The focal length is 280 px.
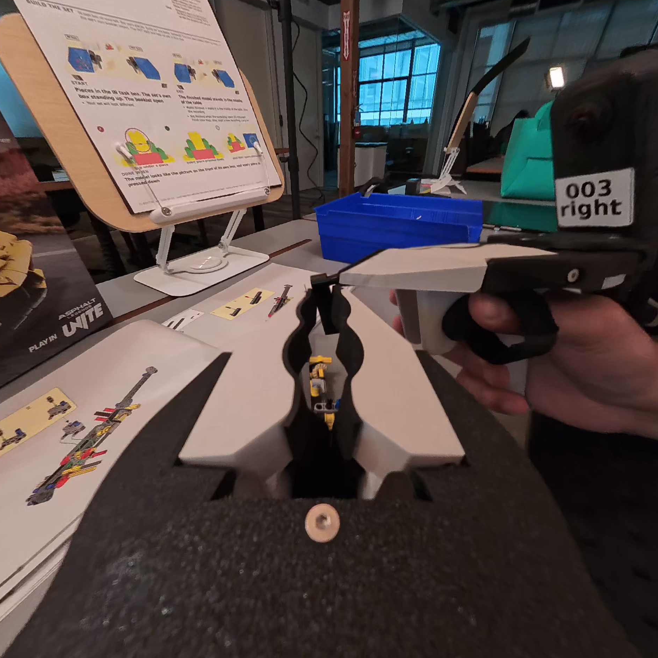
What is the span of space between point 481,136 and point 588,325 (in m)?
4.785

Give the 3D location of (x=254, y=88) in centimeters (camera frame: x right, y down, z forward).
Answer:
(-110.4, -357.4, 415.3)

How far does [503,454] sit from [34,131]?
4215mm

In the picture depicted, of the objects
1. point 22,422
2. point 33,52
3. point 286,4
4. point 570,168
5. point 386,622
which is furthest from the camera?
point 286,4

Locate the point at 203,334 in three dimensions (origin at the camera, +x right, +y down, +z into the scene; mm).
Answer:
(-165, 6, 369)

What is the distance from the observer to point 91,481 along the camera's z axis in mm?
212

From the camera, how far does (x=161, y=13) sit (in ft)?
1.330

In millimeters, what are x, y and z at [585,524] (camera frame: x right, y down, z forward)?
(154, 117, 172)

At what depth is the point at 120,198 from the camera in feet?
1.189

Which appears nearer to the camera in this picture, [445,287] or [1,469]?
[445,287]

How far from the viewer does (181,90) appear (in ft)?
1.379

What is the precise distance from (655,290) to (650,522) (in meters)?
1.064

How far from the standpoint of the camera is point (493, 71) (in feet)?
4.062

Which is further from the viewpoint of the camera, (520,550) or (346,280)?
(346,280)

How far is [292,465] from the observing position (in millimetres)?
218

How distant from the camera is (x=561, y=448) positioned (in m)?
0.215

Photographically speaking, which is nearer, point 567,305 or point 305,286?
point 567,305

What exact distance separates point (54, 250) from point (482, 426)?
457mm

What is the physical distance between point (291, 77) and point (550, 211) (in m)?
0.867

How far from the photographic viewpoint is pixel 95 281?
191.5cm

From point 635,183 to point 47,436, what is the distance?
449 millimetres

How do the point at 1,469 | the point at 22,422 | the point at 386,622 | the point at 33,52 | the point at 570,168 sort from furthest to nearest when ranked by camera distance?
the point at 33,52, the point at 22,422, the point at 1,469, the point at 570,168, the point at 386,622

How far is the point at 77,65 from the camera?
33.2 centimetres
